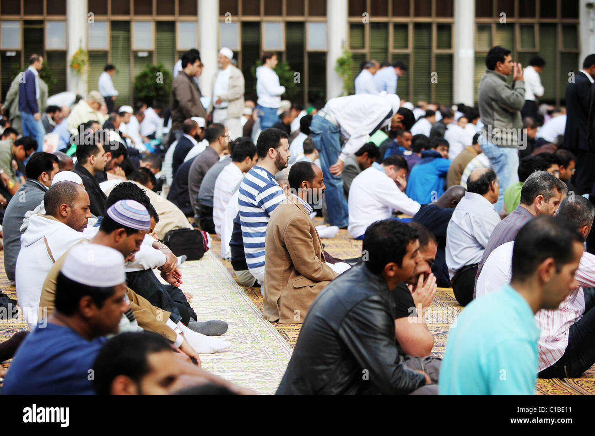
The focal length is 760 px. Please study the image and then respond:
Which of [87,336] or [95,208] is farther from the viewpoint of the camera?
[95,208]

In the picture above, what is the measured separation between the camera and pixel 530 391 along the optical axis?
222 cm

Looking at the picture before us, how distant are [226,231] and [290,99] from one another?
1236 centimetres

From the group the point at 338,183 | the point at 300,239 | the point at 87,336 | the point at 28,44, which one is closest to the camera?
the point at 87,336

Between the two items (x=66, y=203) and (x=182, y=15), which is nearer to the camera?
(x=66, y=203)

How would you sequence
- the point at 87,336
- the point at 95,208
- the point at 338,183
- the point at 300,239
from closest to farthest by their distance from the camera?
the point at 87,336 → the point at 300,239 → the point at 95,208 → the point at 338,183

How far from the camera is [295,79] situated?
19.0 m

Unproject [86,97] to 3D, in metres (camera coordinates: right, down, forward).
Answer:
(-5.23, -2.99, 18.70)

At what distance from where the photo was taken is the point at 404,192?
34.0 ft

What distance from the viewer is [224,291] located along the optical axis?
6.62 m

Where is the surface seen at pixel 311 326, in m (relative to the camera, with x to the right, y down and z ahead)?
(0.05, 0.42, 2.90)

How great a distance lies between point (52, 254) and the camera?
4.16m

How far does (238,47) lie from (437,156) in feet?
34.1

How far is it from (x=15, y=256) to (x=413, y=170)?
5.64m

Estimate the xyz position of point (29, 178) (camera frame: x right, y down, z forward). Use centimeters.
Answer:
(-223, -33, 629)

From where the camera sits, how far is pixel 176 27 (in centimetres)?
1941

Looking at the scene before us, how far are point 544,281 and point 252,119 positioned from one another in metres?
12.2

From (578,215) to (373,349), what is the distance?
210 centimetres

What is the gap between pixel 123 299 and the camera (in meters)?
2.55

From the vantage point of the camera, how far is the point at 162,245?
17.7 feet

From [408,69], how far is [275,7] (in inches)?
153

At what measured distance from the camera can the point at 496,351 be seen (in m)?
2.15

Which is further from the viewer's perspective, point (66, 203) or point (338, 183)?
point (338, 183)
